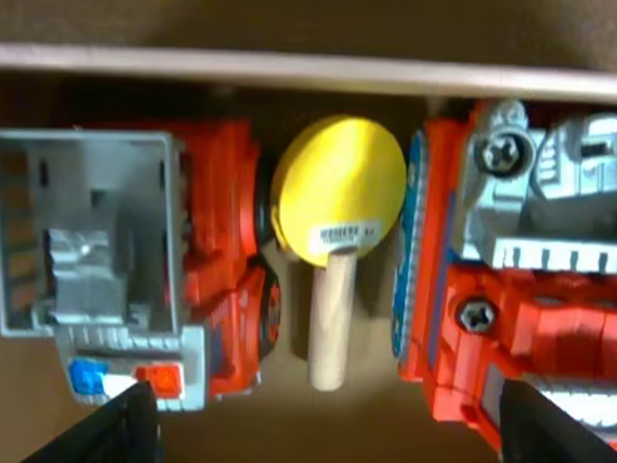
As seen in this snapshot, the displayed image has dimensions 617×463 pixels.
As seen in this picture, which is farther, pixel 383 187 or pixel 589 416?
pixel 383 187

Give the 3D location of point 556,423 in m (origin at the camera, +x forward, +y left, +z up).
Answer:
(0.071, -0.037, -0.029)

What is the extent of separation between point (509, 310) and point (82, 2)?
0.173 m

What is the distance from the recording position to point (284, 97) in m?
0.172

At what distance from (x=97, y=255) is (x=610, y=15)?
0.177m

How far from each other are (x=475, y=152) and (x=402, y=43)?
0.066 metres

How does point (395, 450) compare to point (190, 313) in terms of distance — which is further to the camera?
point (395, 450)

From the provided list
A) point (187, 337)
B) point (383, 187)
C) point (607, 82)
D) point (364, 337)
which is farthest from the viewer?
point (364, 337)

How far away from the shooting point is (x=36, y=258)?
0.350ft

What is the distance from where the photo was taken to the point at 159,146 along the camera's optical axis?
10.3cm

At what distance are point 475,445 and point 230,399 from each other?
10.6 centimetres

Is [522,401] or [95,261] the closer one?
[522,401]

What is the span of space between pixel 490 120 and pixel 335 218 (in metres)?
0.059

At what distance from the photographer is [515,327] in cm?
11.7

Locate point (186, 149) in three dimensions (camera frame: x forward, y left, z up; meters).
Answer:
(0.124, 0.031, 0.021)

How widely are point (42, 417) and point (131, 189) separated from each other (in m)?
0.086

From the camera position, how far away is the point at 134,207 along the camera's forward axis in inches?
4.19

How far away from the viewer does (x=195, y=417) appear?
0.208 metres

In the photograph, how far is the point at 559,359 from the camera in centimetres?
11.5

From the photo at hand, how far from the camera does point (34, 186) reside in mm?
104

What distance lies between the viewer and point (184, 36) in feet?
0.563

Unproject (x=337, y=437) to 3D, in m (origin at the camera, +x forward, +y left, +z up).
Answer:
(0.206, -0.012, -0.088)

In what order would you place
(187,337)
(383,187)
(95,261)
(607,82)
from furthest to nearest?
1. (383,187)
2. (187,337)
3. (95,261)
4. (607,82)
